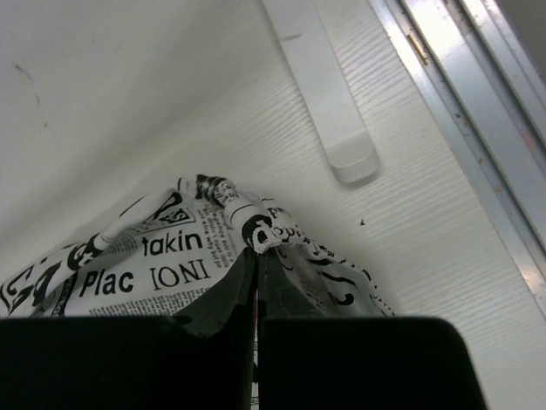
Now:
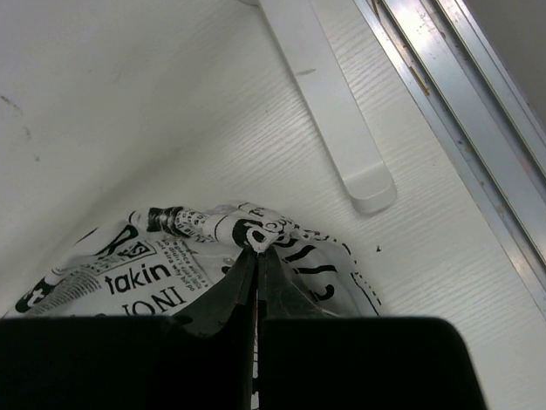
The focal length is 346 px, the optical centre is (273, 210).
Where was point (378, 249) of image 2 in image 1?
[362, 223]
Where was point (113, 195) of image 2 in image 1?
[110, 161]
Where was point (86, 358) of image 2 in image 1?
on the gripper
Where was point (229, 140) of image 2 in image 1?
[219, 109]
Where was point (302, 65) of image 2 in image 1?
[288, 31]
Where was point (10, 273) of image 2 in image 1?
[20, 231]
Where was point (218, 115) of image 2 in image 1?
[209, 83]
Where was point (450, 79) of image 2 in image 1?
[449, 48]
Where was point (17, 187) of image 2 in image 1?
[27, 150]
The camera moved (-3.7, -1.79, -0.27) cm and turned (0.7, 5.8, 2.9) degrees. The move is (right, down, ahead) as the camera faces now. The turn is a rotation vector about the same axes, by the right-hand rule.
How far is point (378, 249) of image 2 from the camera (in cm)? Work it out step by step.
In image 1: (362, 223)
Lens distortion: small
Without the rotation = (362, 223) rotated by (-0.7, -5.8, -2.9) degrees = (326, 223)
Parallax in x = 326 − 378 = -52 px
Pixels from centre = 326 − 273 = 53 px
Depth = (focal length × move right − pixels from centre × move ahead) / parallax = (346 × (-3.7) − 53 × (-0.27)) / (-52) = (-1280.2 − (-14.31)) / (-52) = -1265.89 / (-52) = 24.3 cm
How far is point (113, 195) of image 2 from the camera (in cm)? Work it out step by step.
In image 1: (110, 161)
Lens distortion: small
Without the rotation = (110, 161) rotated by (-0.7, -5.8, -2.9) degrees = (63, 172)
Parallax in x = 63 − 113 = -50 px
Pixels from centre = 63 − 273 = -210 px
Depth = (focal length × move right − pixels from centre × move ahead) / parallax = (346 × (-3.7) − (-210) × (-0.27)) / (-50) = (-1280.2 − 56.7) / (-50) = -1336.9 / (-50) = 26.7 cm
